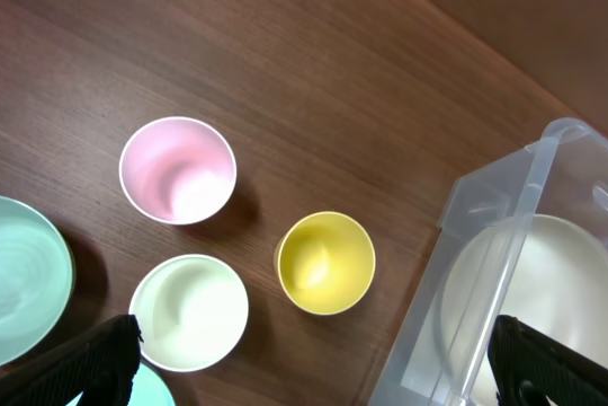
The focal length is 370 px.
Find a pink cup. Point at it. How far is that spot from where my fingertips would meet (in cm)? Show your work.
Where the fingertips would meet: at (313, 333), depth ≈ 9.5 cm
Pink cup: at (178, 169), depth ≈ 33.0 cm
Ahead = object depth − fingertip depth = 33.0 − 9.5 = 23.5 cm
Right of the fingertips ≈ -12.4 cm
Down from the fingertips ≈ -6.5 cm
Distance = √(ahead² + right² + down²) = √(23.5² + (-12.4)² + (-6.5)²) = 27.4 cm
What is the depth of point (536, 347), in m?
0.076
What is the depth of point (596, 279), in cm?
38.1
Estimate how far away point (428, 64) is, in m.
0.423
